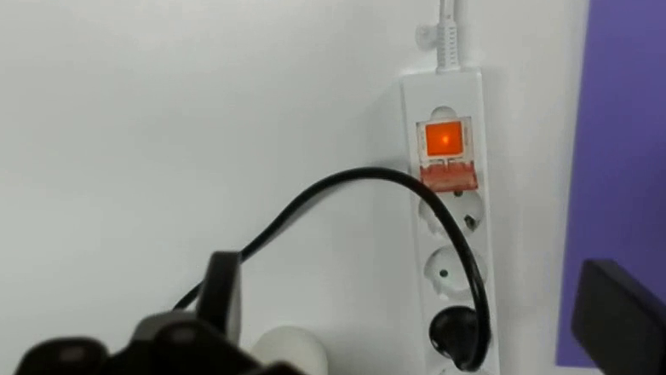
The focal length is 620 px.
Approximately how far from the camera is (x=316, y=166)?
0.442 m

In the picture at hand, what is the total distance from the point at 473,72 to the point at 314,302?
20.3cm

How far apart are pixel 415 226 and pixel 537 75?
12.5 cm

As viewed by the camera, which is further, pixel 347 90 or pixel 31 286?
pixel 31 286

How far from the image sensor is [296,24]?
16.49 inches

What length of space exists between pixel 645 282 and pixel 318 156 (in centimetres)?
23.7

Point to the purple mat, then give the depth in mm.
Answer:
(649, 152), 414 mm

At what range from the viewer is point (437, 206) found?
39.8 centimetres

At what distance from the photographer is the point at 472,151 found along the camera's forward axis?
0.392m

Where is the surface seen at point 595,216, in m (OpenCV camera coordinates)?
(0.175, 0.020, 0.429)

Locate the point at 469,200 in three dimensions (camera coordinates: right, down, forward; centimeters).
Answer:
(8.6, 0.9, 40.2)

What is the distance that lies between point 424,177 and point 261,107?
123 mm

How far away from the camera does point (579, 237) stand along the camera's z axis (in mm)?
434

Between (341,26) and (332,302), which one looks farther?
(332,302)

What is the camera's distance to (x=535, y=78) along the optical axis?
1.353ft

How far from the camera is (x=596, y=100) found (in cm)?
41.1

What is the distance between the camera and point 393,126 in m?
0.429

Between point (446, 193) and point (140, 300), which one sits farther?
point (140, 300)
